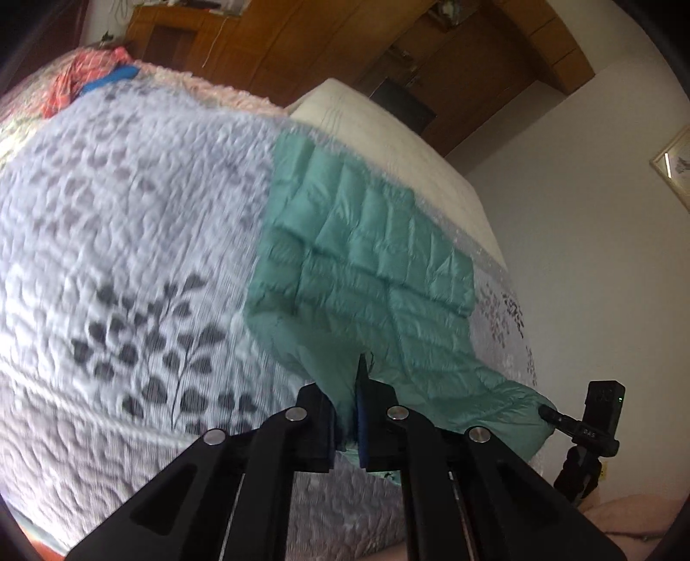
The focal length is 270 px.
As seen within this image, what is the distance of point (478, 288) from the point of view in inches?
24.88

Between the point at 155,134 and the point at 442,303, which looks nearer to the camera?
the point at 155,134

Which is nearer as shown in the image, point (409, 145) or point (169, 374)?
point (169, 374)

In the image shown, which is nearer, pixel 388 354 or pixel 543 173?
pixel 388 354

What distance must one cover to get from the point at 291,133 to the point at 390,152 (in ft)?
1.435

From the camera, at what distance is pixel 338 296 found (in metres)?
0.333

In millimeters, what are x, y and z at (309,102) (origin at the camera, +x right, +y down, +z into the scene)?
(-99, -548, 607)

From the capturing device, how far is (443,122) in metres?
2.157

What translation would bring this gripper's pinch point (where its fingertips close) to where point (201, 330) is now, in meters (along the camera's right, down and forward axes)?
(-0.136, 0.000, 0.095)

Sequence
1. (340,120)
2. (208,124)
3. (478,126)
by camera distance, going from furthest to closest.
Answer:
(478,126) → (340,120) → (208,124)

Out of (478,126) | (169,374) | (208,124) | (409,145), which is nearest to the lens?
(169,374)

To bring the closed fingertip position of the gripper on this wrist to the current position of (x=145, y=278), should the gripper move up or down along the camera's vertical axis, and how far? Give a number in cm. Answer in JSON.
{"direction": "up", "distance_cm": 5.0}

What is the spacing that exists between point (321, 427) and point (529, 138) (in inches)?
96.45

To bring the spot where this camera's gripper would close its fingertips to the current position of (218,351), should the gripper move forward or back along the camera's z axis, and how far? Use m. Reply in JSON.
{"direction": "forward", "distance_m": 0.095}

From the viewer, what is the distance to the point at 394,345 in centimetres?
35.1

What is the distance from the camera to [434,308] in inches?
17.38

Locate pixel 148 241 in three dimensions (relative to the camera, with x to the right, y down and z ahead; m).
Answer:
(-0.202, -0.055, 0.214)

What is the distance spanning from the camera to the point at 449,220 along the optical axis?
0.730m

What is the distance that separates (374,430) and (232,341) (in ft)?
0.674

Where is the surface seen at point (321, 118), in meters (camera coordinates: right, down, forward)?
(-0.060, -0.465, 0.587)

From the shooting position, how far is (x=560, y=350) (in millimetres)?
972

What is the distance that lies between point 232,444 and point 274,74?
229.9cm

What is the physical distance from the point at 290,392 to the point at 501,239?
5.910 ft

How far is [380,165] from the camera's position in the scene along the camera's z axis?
0.627 metres

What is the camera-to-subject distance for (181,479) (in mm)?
44

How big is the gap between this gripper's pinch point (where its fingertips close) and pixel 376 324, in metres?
0.223

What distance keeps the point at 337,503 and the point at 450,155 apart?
3.027 metres
